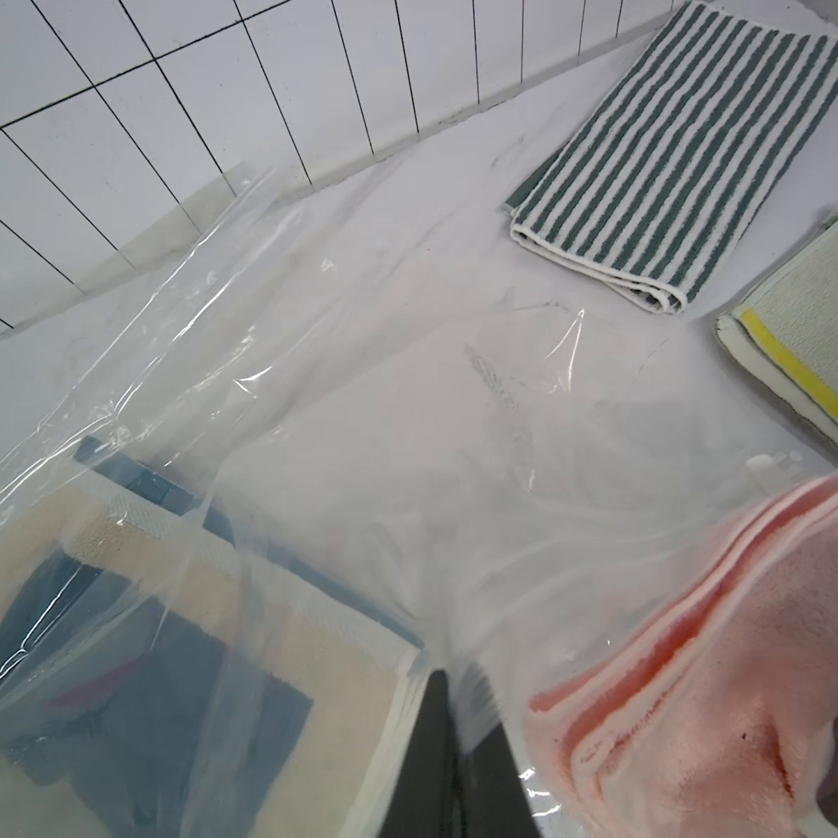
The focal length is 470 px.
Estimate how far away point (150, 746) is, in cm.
30.2
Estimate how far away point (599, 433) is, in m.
0.343
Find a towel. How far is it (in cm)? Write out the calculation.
Position in the image: (641, 204)
Endpoints: (612, 89), (765, 196)
Apparent size = √((765 − 612)² + (196 − 89)²) = 187 px
Actual size ≈ 17.7 cm
Depth = focal length × actual size / apparent size = 470 × 17.7 / 187 = 44.5 cm
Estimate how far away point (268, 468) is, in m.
0.361
